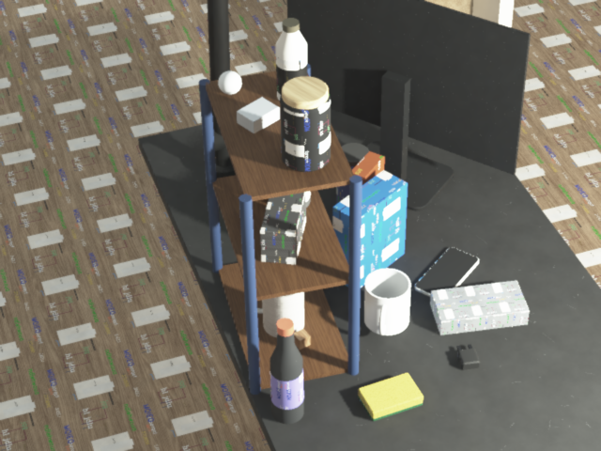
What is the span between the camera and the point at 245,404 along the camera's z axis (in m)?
3.72

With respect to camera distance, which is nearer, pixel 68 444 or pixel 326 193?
pixel 326 193

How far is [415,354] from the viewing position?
277.3cm

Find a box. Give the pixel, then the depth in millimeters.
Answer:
(257, 115), 2530 millimeters

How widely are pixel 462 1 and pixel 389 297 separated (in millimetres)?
1307

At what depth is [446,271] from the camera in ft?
9.65

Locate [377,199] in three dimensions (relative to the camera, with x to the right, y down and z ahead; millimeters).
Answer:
(152, -51, 2831)

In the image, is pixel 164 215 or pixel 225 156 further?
pixel 164 215

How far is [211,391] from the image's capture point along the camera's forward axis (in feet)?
12.31

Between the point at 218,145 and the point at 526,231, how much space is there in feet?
2.27

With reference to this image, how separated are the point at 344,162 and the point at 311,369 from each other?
0.47 metres

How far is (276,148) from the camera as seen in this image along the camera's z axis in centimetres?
249.9

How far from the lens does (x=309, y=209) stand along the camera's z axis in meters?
2.73

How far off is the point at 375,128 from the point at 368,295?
2.179ft

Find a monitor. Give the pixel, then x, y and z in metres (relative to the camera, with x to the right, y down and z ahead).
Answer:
(420,82), at (0.251, -0.300, 2.987)

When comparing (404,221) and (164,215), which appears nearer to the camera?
(404,221)

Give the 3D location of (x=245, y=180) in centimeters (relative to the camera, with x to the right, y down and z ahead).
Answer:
(-9.4, -7.6, 243.3)

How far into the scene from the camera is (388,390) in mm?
2670

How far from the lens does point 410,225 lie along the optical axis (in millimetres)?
3063
